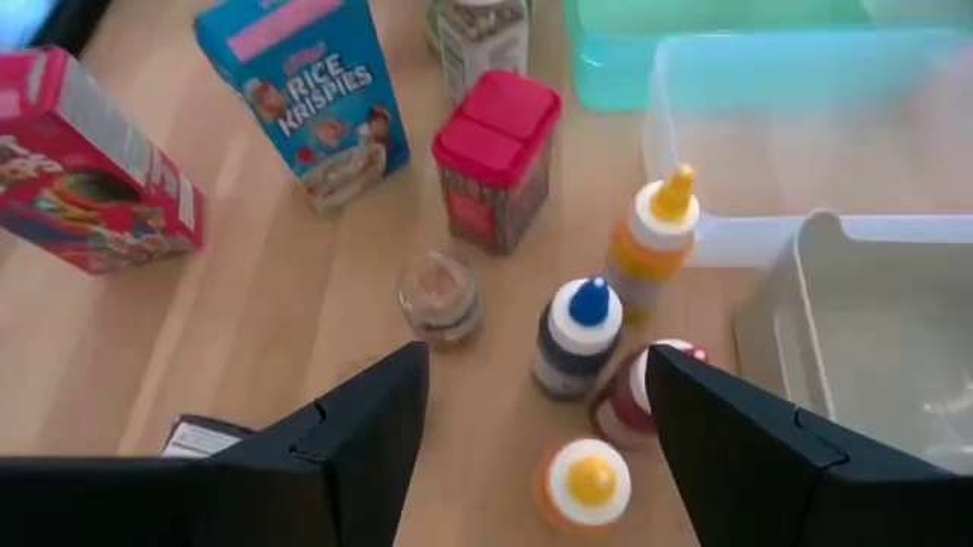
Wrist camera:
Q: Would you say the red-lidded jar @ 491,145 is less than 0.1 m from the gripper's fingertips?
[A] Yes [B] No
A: B
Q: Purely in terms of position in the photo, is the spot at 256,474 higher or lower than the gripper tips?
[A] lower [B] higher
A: A
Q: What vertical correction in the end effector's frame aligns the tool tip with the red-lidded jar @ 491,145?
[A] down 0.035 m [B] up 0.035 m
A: B
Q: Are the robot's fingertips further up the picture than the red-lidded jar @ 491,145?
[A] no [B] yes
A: A
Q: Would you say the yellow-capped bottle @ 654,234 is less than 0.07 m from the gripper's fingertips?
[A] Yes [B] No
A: B
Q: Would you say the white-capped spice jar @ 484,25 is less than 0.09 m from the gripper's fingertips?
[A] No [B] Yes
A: A
